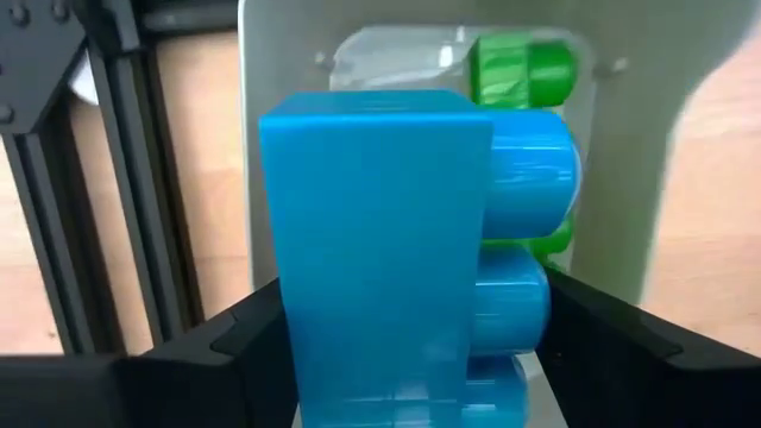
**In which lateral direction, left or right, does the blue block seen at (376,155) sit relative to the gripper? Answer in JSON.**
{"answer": "left"}

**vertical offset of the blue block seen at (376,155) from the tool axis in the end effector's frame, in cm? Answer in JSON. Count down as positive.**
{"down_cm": -4.3}

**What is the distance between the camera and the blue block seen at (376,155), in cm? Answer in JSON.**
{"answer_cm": 6.5}

